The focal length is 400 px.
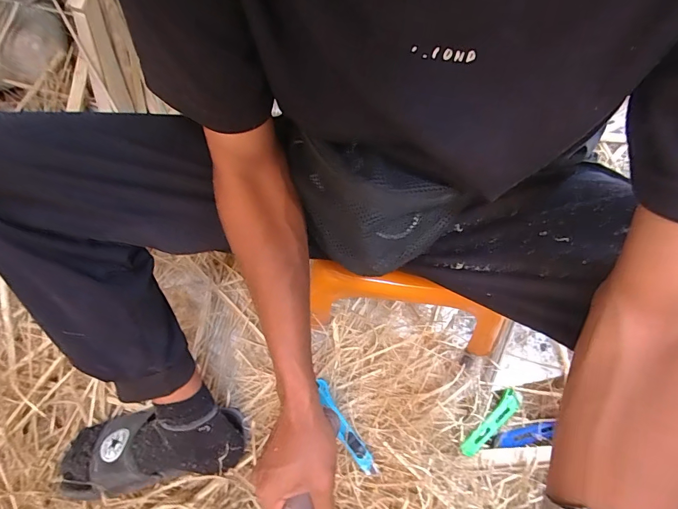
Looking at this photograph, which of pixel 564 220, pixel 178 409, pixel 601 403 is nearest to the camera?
pixel 601 403

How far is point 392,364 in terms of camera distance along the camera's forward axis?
651 millimetres

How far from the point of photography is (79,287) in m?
0.412

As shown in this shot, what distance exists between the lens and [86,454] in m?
0.545

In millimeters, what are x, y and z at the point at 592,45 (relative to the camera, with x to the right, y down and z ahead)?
(128, -106, 201)

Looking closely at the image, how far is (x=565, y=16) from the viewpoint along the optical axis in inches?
7.91

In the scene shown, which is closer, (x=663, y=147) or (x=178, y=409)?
(x=663, y=147)

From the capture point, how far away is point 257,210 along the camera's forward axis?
14.35 inches

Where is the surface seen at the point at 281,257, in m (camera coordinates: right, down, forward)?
(-0.055, 0.003, 0.378)

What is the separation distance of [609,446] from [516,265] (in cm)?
15.4

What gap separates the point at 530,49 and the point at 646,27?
0.166 feet

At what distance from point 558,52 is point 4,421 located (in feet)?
2.643

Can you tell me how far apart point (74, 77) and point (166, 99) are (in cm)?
78.3

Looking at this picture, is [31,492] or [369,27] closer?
[369,27]

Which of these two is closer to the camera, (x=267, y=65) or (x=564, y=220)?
(x=267, y=65)

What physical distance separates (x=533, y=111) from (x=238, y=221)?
0.251 meters

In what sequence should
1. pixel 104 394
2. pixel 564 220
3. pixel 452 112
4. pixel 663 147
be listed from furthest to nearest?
pixel 104 394
pixel 564 220
pixel 452 112
pixel 663 147

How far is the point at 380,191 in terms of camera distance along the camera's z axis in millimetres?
320

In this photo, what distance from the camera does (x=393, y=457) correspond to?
1.867 feet

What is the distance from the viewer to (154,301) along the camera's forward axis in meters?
0.458

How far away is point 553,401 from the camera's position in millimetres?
649

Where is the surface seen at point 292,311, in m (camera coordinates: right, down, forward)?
(-0.045, 0.055, 0.380)

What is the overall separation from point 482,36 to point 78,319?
46.1 cm
